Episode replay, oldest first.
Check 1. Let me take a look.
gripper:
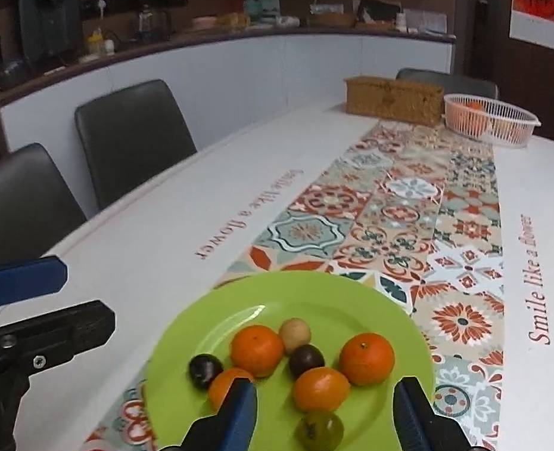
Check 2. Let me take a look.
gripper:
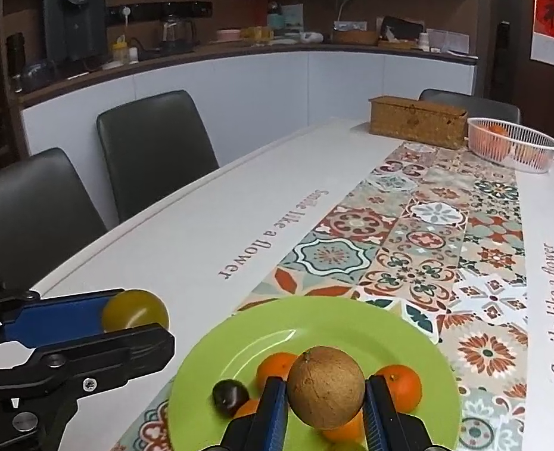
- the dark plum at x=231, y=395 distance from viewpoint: 0.244 m.
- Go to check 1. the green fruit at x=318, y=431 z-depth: 0.200 m.
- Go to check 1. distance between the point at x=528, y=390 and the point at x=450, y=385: 0.072 m.
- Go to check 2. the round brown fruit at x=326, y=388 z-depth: 0.101 m.
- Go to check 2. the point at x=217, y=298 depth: 0.390 m.
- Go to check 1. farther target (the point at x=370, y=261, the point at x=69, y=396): The point at x=370, y=261.
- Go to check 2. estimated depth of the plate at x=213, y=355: 0.294 m.
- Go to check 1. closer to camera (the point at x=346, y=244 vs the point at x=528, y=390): The point at x=528, y=390.
